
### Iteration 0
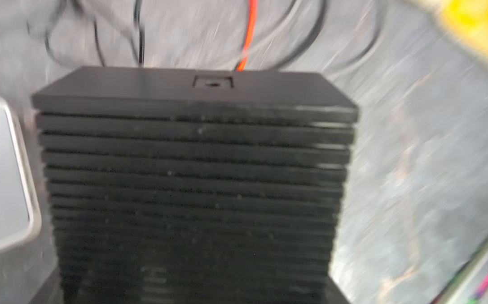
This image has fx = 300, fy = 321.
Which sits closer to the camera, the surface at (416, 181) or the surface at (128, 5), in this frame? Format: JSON {"answer": "surface at (128, 5)"}
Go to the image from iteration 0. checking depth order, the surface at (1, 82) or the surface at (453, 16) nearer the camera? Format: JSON {"answer": "surface at (1, 82)"}

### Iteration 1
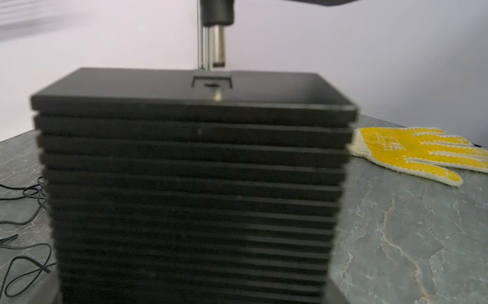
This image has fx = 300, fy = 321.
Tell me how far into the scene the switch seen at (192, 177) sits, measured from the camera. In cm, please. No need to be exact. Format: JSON {"answer_cm": 6}
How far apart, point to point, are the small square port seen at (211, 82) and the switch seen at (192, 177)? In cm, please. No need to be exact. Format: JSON {"answer_cm": 2}

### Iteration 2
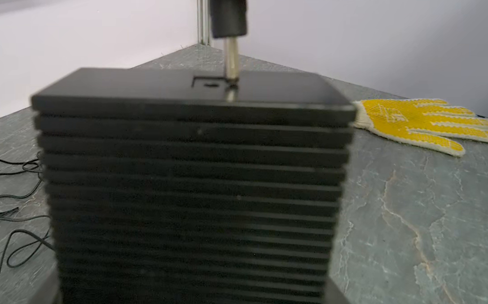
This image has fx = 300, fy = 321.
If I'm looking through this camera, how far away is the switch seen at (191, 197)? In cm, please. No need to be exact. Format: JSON {"answer_cm": 6}
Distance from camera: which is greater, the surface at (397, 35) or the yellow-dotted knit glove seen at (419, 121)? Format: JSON {"answer": "surface at (397, 35)"}
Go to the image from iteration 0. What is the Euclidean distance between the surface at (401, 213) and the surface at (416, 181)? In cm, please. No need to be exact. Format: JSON {"answer_cm": 4}

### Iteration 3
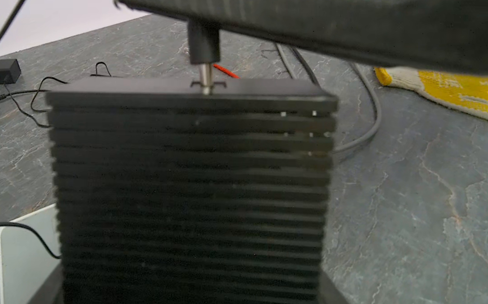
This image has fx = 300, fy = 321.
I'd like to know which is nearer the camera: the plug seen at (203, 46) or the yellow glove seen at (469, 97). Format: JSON {"answer": "plug"}
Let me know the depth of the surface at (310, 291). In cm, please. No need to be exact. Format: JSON {"answer_cm": 8}

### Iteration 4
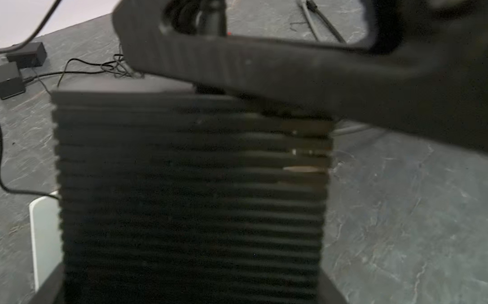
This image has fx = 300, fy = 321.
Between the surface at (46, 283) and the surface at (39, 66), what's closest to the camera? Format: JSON {"answer": "surface at (46, 283)"}

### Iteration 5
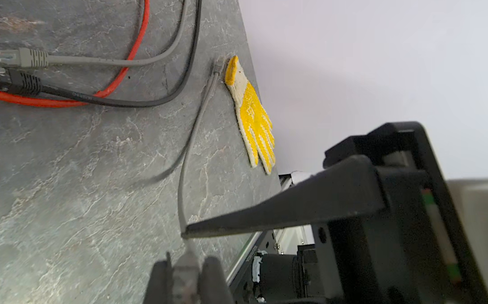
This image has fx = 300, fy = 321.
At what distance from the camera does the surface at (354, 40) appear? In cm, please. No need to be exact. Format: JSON {"answer_cm": 68}
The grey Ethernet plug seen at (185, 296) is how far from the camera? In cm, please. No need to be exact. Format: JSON {"answer_cm": 8}
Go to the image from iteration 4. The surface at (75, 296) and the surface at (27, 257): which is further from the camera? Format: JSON {"answer": "surface at (27, 257)"}
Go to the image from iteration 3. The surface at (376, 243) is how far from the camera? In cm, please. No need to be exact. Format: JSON {"answer_cm": 32}
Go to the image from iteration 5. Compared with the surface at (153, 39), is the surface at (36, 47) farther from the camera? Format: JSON {"answer": false}
